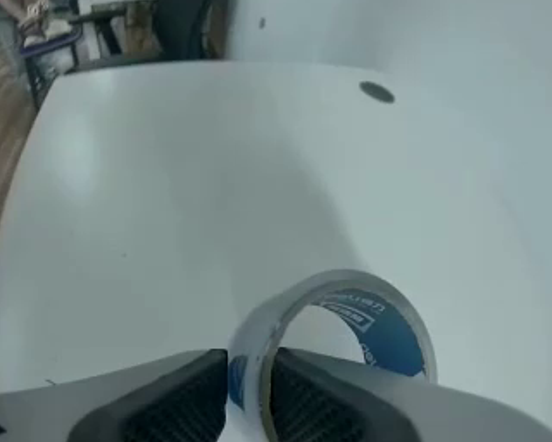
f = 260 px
From the camera's point of view, how much farther is pixel 364,37 than pixel 106,180, in millimetres?
Answer:
263 mm
distance camera pixel 31,299
[millimetres]
Answer:
167 mm
what is distance of pixel 80,275 to the camera
[millimetres]
Answer:
189 mm
Where along the depth axis is pixel 94,322, counting from the camera, in millimetres?
Answer:
174 mm
the camera and pixel 269,204 less than 100 mm apart?
Answer:
no
Pixel 463,76 closer than 600 mm to the lens?
Answer:
yes
Estimate the true distance between pixel 269,204 and pixel 364,37. [millimetres]
Answer:
507 mm
If you measured straight from pixel 94,322 to pixel 80,275 with a ruler, what would you get, in millimetres?
Answer:
44 mm
